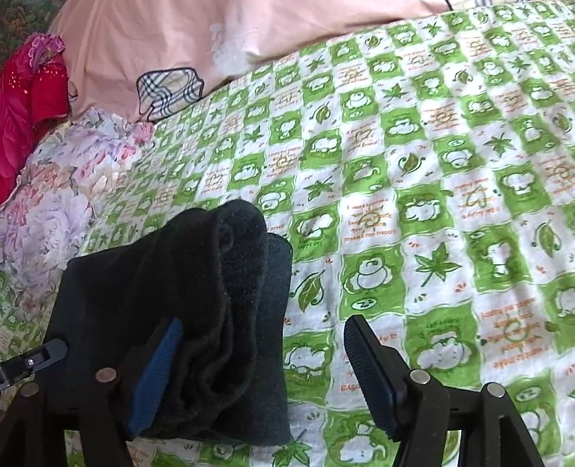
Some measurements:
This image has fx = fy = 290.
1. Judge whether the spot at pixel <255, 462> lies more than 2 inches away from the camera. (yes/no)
yes
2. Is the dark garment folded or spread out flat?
Folded
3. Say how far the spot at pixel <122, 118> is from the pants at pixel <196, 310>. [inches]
I'd say 23.1 inches.
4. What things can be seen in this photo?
A dark folded garment, a green and white patterned sheet, pink fabric, a pale floral fabric, a bright red cloth and black gripper fingers.
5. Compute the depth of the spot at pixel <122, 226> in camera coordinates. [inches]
About 13.9 inches.
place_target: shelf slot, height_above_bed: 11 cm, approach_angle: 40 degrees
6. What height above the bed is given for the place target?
The height above the bed is given as 11 cm.
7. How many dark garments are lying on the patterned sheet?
There is one dark garment on the sheet.
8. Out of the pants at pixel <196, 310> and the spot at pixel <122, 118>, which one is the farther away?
The spot at pixel <122, 118> is further away.
